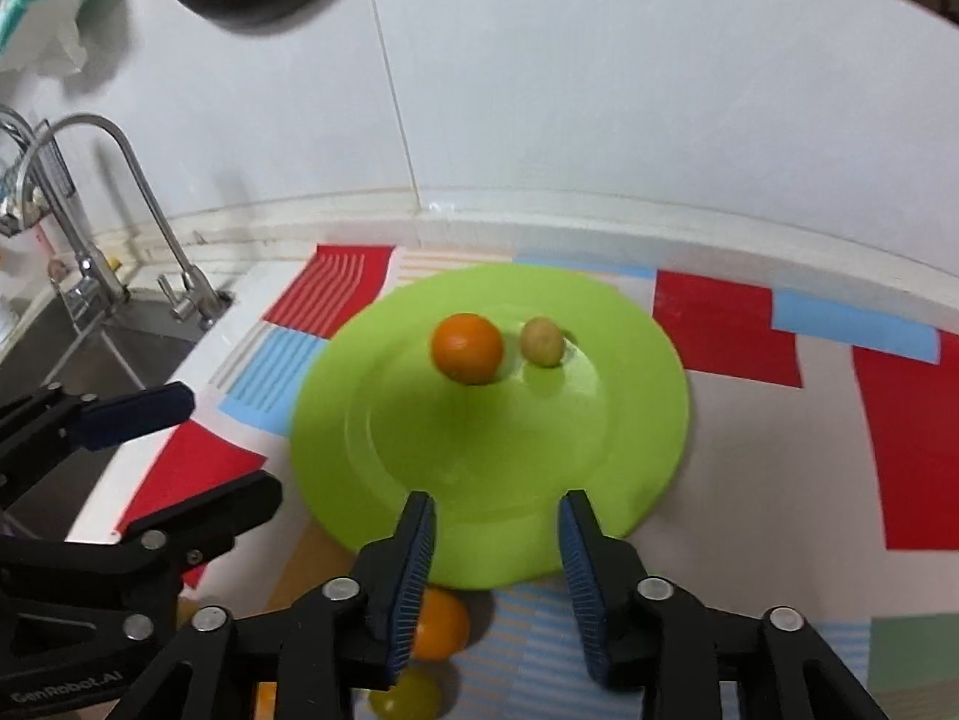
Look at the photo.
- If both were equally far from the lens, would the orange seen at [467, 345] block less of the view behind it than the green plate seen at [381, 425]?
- yes
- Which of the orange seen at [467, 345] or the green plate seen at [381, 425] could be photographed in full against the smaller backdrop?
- the orange
